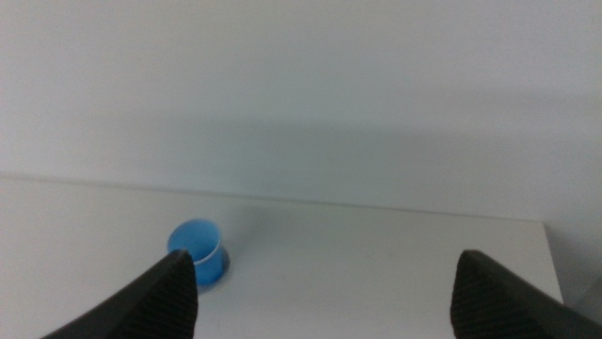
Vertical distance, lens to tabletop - 22 inches
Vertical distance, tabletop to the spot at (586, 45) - 12 inches
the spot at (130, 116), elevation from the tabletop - 7 inches
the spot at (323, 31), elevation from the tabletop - 12 inches
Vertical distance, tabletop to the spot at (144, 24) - 13 inches
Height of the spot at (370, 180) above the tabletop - 3 inches
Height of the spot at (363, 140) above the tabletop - 6 inches
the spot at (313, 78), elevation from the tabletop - 10 inches
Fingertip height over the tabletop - 18 inches
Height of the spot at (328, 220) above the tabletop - 0 inches
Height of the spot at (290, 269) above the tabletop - 0 inches
